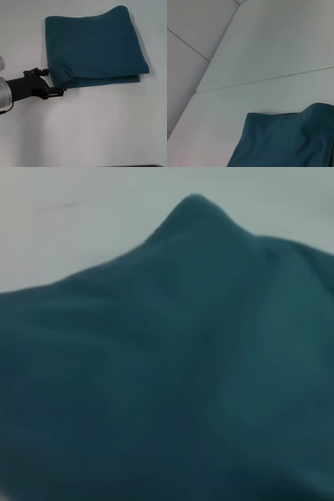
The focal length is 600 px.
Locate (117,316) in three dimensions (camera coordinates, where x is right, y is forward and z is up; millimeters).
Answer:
(-24, 297, 9)

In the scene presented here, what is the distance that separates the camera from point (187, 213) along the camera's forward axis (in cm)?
37.7

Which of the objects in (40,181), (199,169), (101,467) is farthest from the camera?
(199,169)

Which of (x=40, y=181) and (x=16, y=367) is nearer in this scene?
(x=16, y=367)

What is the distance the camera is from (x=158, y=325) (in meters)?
0.291

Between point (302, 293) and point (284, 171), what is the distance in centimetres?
40.3

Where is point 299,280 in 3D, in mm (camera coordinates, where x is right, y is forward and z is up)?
(74, 332, 30)

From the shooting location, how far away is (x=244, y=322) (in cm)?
29.1

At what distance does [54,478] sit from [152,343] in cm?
7.8

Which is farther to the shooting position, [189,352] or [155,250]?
[155,250]

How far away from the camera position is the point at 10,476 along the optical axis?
0.237 meters

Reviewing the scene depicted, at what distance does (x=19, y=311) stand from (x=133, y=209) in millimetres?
234

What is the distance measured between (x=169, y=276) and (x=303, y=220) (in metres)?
0.280

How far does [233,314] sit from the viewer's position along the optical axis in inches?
11.69

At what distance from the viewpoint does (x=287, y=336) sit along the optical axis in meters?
0.290

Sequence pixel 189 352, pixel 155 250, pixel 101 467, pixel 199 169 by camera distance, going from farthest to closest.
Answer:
pixel 199 169 > pixel 155 250 > pixel 189 352 > pixel 101 467

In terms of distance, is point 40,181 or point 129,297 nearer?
point 129,297

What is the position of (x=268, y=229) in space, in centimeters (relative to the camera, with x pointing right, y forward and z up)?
(9.0, 52.7, 9.3)

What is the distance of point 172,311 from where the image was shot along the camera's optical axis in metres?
0.301

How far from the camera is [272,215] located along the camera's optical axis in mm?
560

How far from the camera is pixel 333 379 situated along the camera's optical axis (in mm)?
282

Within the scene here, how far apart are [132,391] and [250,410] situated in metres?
0.050

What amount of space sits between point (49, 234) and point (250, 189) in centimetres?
24.8
